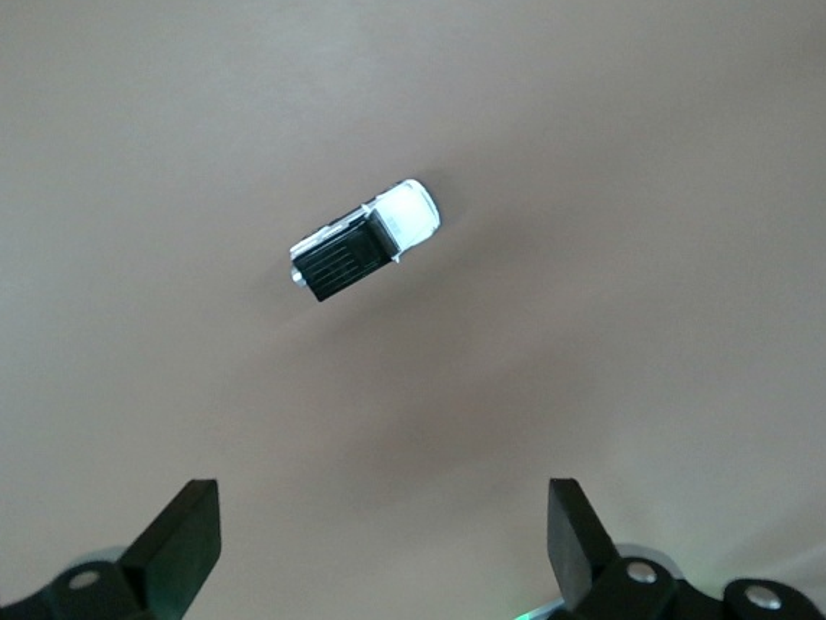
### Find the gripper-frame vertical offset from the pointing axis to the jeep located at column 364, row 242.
6.7cm up

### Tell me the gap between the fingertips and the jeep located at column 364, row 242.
approx. 31.0cm

